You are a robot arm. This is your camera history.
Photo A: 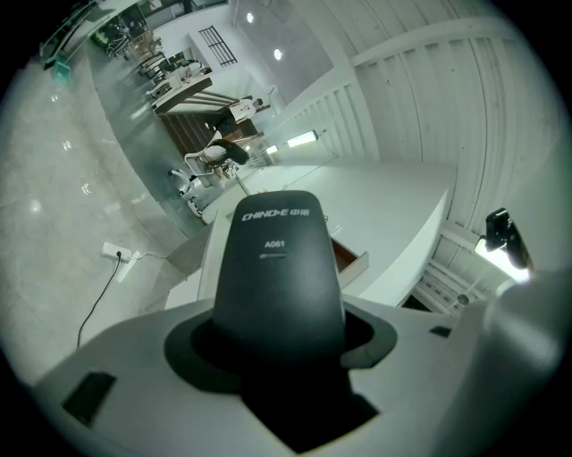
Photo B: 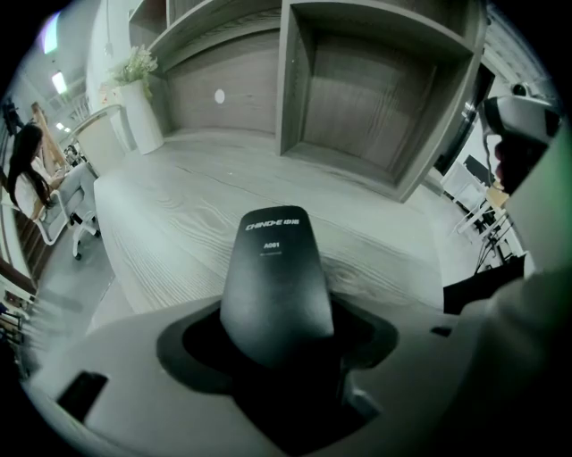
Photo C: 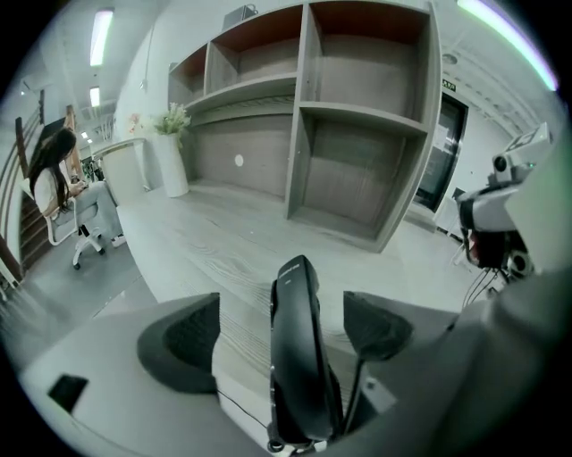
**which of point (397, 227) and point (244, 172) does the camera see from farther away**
Point (244, 172) is deeper.

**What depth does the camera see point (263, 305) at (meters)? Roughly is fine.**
Close to 0.2 m.

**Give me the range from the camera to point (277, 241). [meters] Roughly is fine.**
Close to 0.3 m.

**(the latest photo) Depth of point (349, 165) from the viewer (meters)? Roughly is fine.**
Around 0.3 m.

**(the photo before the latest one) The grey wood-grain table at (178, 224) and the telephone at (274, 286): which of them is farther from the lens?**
Farther: the grey wood-grain table

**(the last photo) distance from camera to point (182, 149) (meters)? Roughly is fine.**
Roughly 0.5 m.

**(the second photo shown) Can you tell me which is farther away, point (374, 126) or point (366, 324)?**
Point (374, 126), by depth.

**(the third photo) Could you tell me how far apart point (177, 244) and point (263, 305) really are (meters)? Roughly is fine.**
My estimate is 0.2 m.

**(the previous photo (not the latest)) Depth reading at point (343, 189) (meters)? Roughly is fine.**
About 0.2 m.

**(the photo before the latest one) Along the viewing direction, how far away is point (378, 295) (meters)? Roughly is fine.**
Estimated at 0.1 m.

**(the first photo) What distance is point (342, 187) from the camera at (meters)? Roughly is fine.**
I'd estimate 1.4 m.

